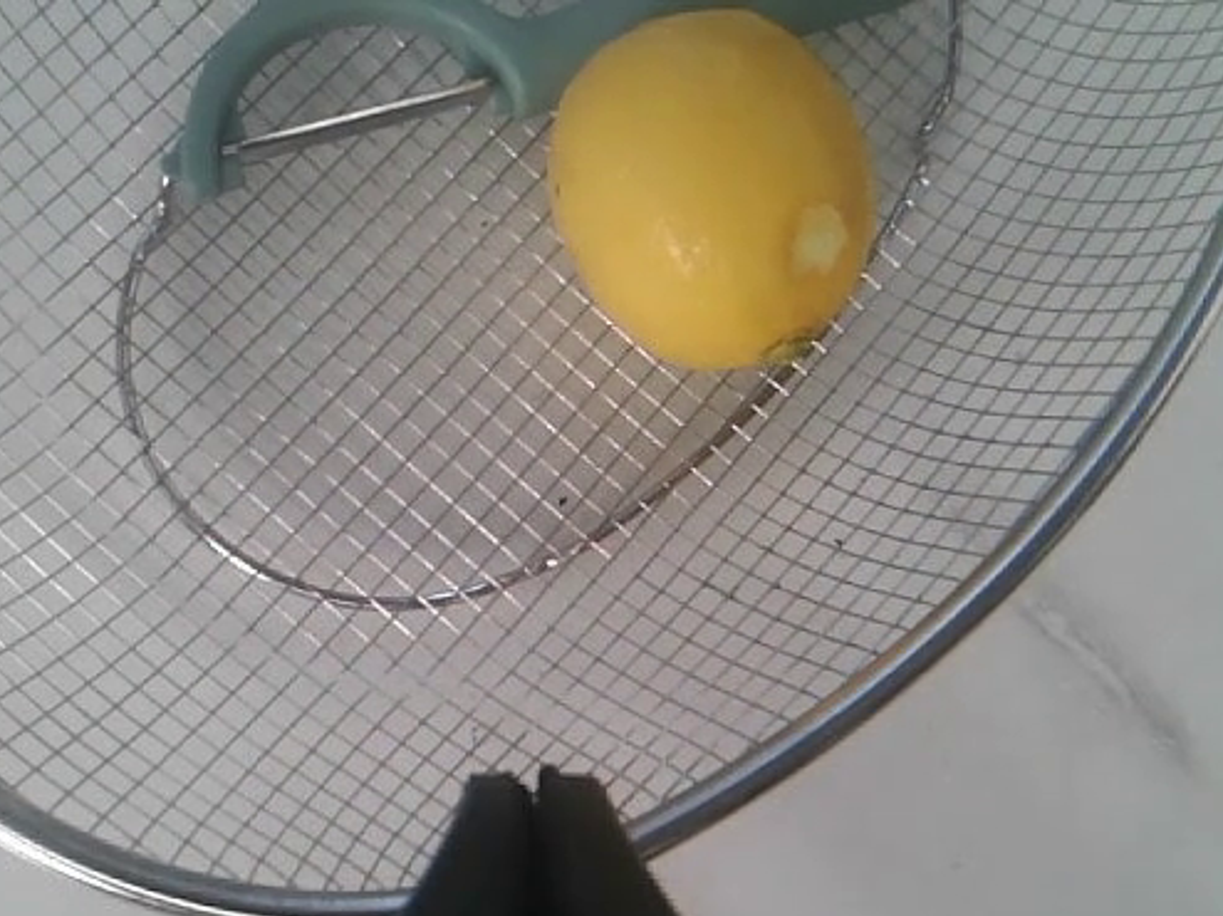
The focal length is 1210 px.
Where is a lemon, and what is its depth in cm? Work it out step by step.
Position in the image: (709, 162)
Opposite edges: (575, 261), (854, 121)
Size in the image = sqrt((854 - 575)^2 + (261 - 121)^2) = 312 px
True size: about 5.4 cm
Distance = focal length * true size / size in the image = 1210 * 5.4 / 312 = 20.9 cm
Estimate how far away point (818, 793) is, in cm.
26.0
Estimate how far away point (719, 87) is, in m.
0.210
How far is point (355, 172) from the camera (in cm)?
24.8
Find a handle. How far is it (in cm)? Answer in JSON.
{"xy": [528, 55], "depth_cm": 23.7}
